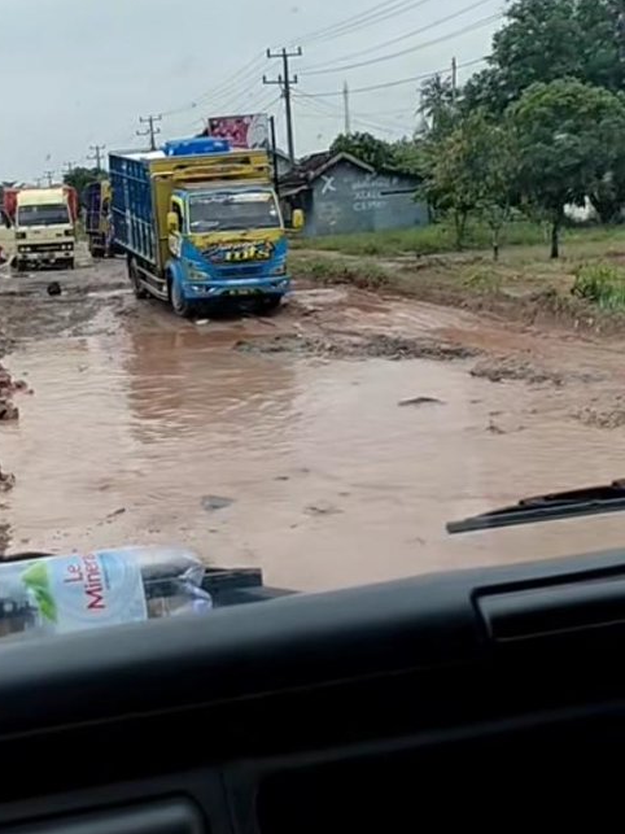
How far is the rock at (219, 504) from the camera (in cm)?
848.0
